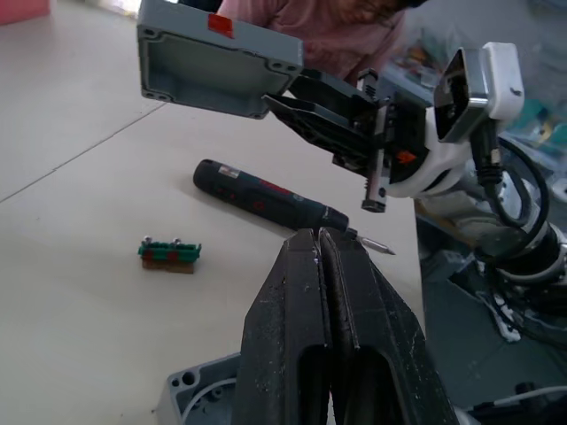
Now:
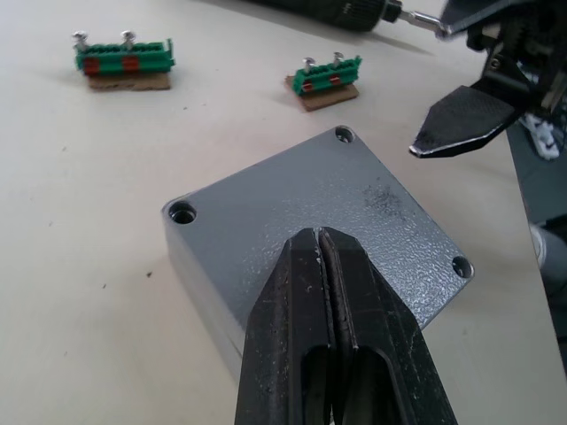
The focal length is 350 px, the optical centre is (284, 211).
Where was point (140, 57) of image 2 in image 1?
[179, 253]
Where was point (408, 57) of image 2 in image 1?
hidden
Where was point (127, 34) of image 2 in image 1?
[176, 240]
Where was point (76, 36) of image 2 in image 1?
[146, 238]
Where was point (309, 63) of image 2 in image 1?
hidden
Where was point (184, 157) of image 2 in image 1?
[193, 325]
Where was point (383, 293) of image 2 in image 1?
on the gripper
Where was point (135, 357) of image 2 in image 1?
out of view
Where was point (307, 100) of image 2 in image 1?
hidden
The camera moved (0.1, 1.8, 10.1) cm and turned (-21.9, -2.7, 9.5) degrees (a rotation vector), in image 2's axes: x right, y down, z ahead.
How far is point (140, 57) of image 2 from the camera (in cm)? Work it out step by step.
Same point in image 1: (179, 253)
Lens distortion: small
Without the rotation = (179, 253) rotated by (21.9, 2.7, -9.5) degrees = (192, 134)
Parallax in y = 134 - 57 = 77 px
Pixels from centre = 134 - 211 = -77 px
Depth = (focal length * move down - pixels from centre * move ahead) / parallax = (350 * 1.8 - (-77) * 10.1) / 77 = (630 - (-777.7)) / 77 = 1407.7 / 77 = 18.3 cm
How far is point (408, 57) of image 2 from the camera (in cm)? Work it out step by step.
Same point in image 1: hidden, so can't triangulate
Depth by eye: about 26.7 cm
